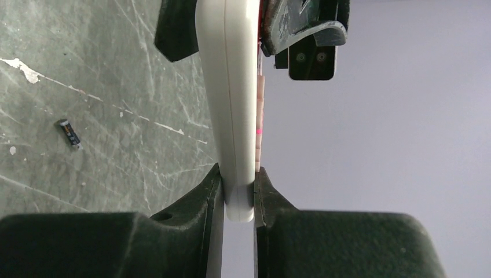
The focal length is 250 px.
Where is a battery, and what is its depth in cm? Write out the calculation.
Location: (63, 121)
Opposite edges: (61, 119), (79, 149)
Apparent span = sqrt((79 - 61)**2 + (149 - 119)**2) = 35 px
Actual span ~ 4.4 cm
Depth = focal length * actual span / apparent span = 250 * 4.4 / 35 = 31.4 cm
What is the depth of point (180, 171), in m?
0.553
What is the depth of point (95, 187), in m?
0.353
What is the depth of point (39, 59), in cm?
26.9
